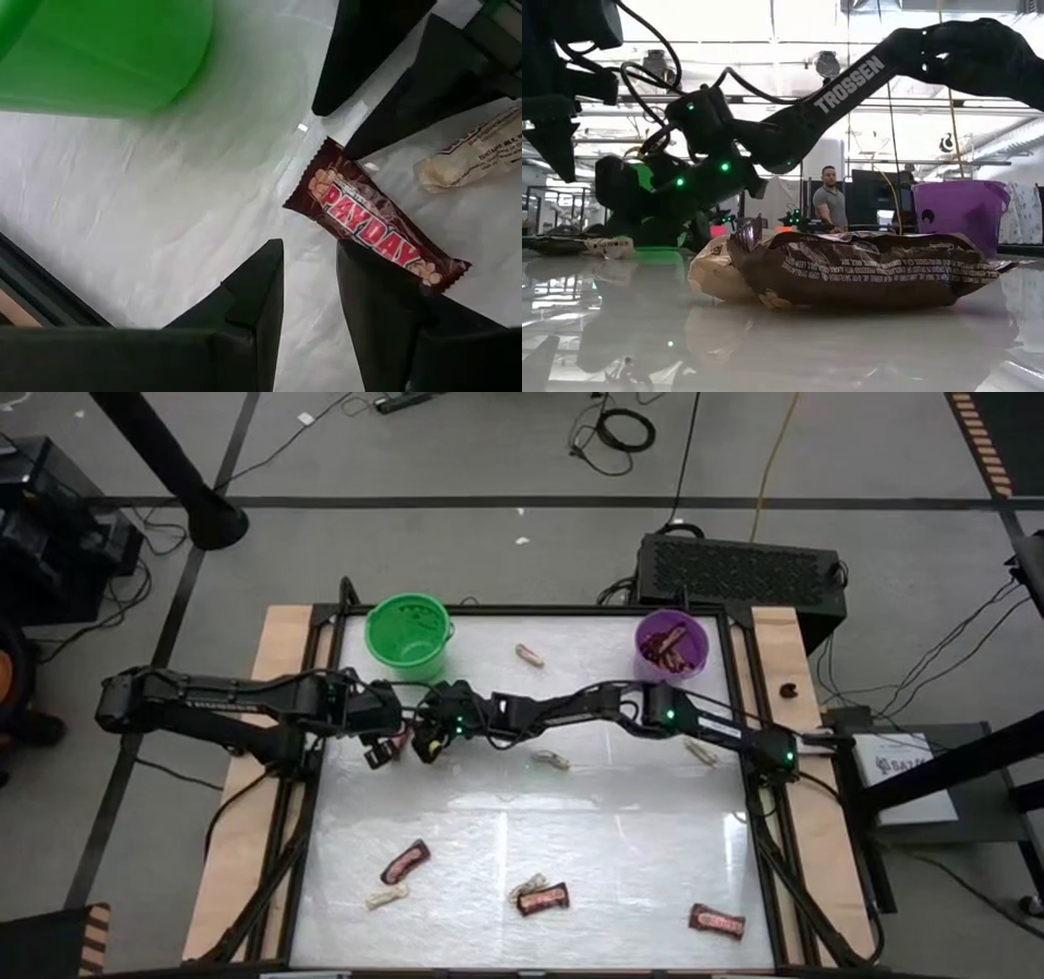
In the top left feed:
**Question:** Work out how far pixel (493, 28) is from the red-brown Payday bar at pixel (379, 224).
[a] 10 centimetres
[b] 5 centimetres
**Answer:** a

**Question:** Estimate depth: the red-brown Payday bar at pixel (379, 224).
[a] 6 centimetres
[b] 19 centimetres
[c] 3 centimetres
[d] 10 centimetres
**Answer:** b

**Question:** How far away does pixel (259, 158) sit from the point where this was shot?
[a] 110 centimetres
[b] 36 centimetres
[c] 21 centimetres
[d] 63 centimetres
**Answer:** c

**Question:** Could you check which is nearer to the camera, pixel (146, 370) or pixel (270, 36)?
[a] pixel (146, 370)
[b] pixel (270, 36)
**Answer:** a

**Question:** Any idea how far pixel (270, 36) is from pixel (19, 317)?
[a] 26 centimetres
[b] 82 centimetres
[c] 15 centimetres
[d] 46 centimetres
**Answer:** a

